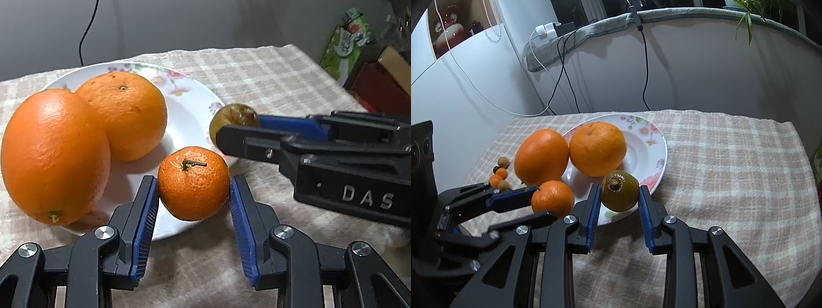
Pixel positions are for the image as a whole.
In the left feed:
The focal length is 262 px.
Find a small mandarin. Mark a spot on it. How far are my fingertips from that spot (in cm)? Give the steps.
Where the fingertips would meet: at (194, 184), depth ≈ 13.1 cm
Small mandarin: at (193, 183), depth ≈ 11.1 cm
Ahead = object depth - fingertip depth = 11.1 - 13.1 = -2.0 cm
Right of the fingertips ≈ 0.0 cm
Down from the fingertips ≈ -0.6 cm
Distance = sqrt(ahead^2 + right^2 + down^2) = sqrt((-2.0)^2 + 0.0^2 + (-0.6)^2) = 2.1 cm
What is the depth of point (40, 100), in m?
0.120
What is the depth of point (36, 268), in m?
0.057
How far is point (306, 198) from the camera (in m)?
0.085
